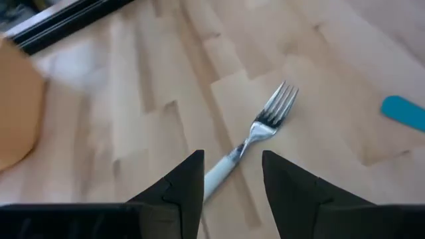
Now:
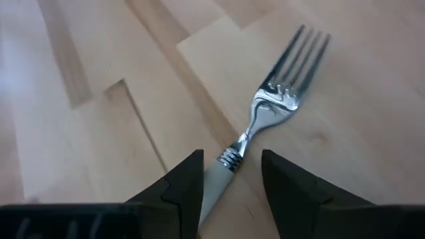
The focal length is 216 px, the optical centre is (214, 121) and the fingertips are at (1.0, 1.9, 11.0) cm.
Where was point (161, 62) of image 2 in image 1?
[198, 94]
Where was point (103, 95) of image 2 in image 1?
[162, 108]
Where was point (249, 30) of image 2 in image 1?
[255, 81]
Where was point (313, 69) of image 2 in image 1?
[287, 109]
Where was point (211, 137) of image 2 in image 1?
[219, 145]
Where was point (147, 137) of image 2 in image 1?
[182, 138]
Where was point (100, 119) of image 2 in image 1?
[158, 122]
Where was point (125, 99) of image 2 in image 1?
[173, 114]
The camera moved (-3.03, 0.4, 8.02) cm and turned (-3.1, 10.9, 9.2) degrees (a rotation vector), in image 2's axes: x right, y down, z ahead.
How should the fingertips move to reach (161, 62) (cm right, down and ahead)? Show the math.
Match in image 1: (198, 94)
Lens distortion: small
With the camera's turn undone = (198, 94) rotated by (3.1, -10.9, -9.2) degrees = (150, 87)
Disparity in y = 87 - 62 = 25 px
Pixels from centre = 87 - 121 = -34 px
Depth = (focal length · move down - pixels from centre · move ahead) / disparity = (216 · 0.4 - (-34) · 8.02) / 25 = (86.4 - (-272.68)) / 25 = 359.08 / 25 = 14.4 cm
Right of the camera = (x - centre x) · depth / focal length = (161 - 214) · 14.4 / 216 = -3.5 cm
Down from the camera = (y - centre y) · depth / focal length = (62 - 121) · 14.4 / 216 = -3.9 cm
From the fingertips = (right, down, depth) - fingertips = (-3.5, -3.9, 14.4) - (1.0, 1.9, 11.0) = (-4.5, -5.8, 3.4) cm
Between the fingers? no
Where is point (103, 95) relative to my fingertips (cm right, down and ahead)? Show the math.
Match in image 1: (162, 108)
Lens distortion: small, but there's too little parallax to triangulate reliably
Estimated depth ≈ 14.3 cm
Right of the camera = (x - centre x) · depth / focal length = (103 - 214) · 14.3 / 216 = -7.3 cm
Down from the camera = (y - centre y) · depth / focal length = (95 - 121) · 14.3 / 216 = -1.7 cm
From the fingertips = (right, down, depth) - fingertips = (-7.3, -1.7, 14.3) - (1.0, 1.9, 11.0) = (-8.3, -3.6, 3.3) cm
Between the fingers? no
